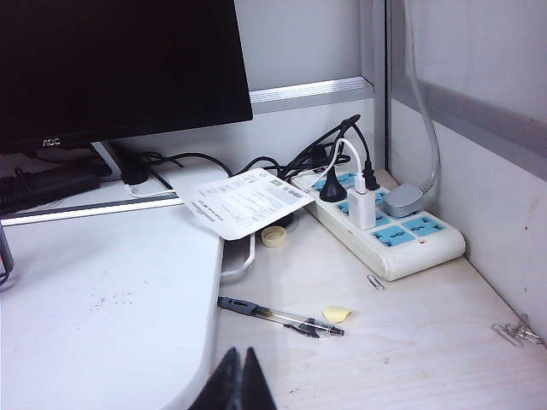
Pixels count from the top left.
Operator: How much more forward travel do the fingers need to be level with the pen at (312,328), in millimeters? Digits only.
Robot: 184
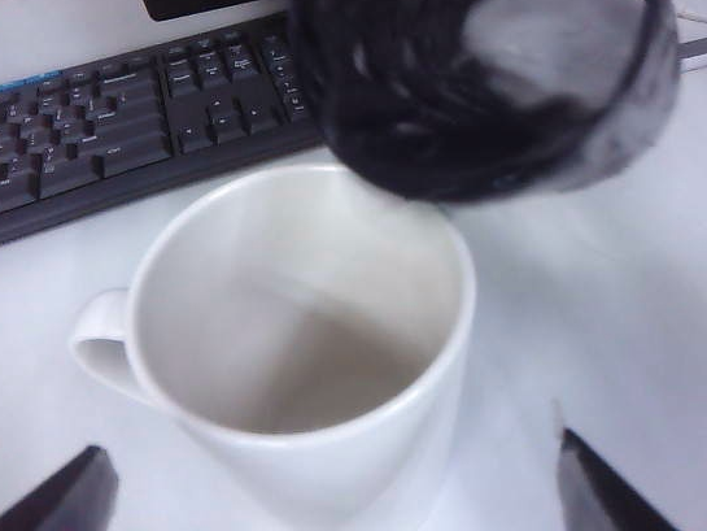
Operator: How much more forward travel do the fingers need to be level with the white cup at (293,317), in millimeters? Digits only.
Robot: 104
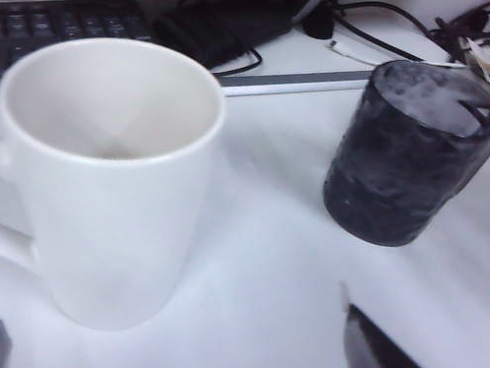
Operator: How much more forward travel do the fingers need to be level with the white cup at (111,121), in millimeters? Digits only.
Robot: 116
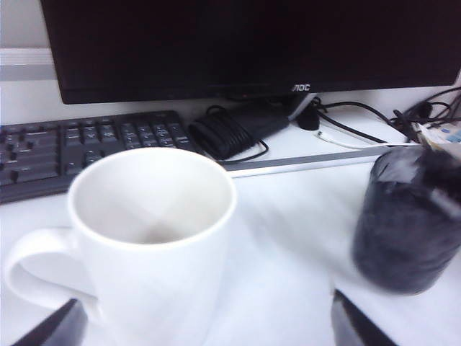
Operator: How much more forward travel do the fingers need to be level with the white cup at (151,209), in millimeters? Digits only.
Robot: 102
